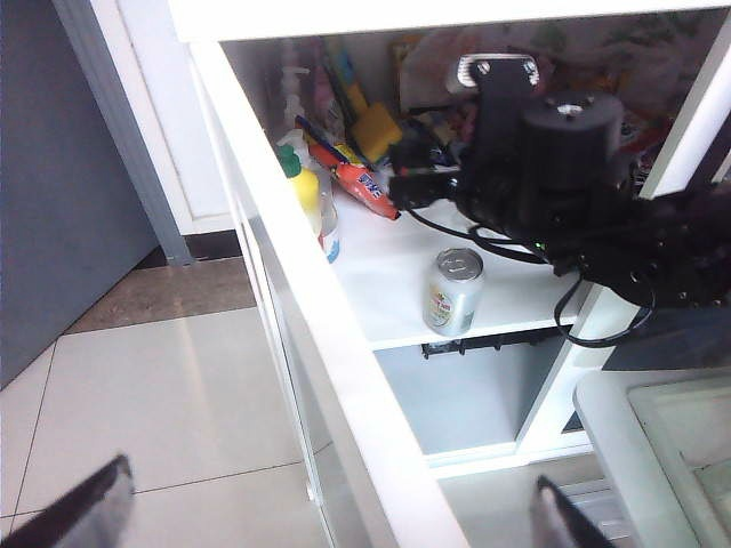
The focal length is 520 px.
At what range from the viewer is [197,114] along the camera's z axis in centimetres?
116.4

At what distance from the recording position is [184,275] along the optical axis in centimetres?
149.1

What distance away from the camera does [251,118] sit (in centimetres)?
28.0

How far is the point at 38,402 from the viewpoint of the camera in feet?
3.981

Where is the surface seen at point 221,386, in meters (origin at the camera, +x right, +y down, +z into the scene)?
(-0.370, 0.267, 1.248)

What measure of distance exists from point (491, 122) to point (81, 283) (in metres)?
1.236

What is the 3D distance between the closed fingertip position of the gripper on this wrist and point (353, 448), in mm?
71

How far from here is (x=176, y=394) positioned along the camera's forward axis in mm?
1233

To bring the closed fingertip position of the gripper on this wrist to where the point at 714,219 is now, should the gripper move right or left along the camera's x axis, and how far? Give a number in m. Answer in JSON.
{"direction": "right", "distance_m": 0.196}

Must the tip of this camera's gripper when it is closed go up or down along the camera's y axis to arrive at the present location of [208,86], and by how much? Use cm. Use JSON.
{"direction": "up", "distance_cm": 15.0}

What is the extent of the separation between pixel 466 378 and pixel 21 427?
1005 mm

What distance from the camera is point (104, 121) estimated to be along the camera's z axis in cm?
116.6

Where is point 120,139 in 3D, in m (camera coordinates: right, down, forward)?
(-0.576, -0.307, 1.179)

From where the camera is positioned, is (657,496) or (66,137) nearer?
(657,496)

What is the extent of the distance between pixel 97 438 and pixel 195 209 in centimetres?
59.6

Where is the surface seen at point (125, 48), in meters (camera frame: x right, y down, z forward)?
(-0.491, -0.447, 1.023)

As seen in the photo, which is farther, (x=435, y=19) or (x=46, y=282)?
(x=46, y=282)

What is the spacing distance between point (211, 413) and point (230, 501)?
0.704 ft

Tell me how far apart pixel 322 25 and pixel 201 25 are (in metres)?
0.078

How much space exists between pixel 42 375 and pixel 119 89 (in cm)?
71.1

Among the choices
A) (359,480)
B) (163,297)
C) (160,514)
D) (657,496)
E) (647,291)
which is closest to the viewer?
(359,480)

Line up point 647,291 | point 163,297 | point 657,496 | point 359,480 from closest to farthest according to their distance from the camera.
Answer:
point 359,480, point 647,291, point 657,496, point 163,297

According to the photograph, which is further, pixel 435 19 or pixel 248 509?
pixel 248 509

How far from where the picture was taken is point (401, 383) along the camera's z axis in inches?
44.22

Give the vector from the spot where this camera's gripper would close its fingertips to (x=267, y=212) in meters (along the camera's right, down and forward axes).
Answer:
(-0.038, -0.066, 0.135)

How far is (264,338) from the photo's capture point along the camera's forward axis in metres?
1.343

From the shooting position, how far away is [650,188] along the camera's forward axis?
0.524m
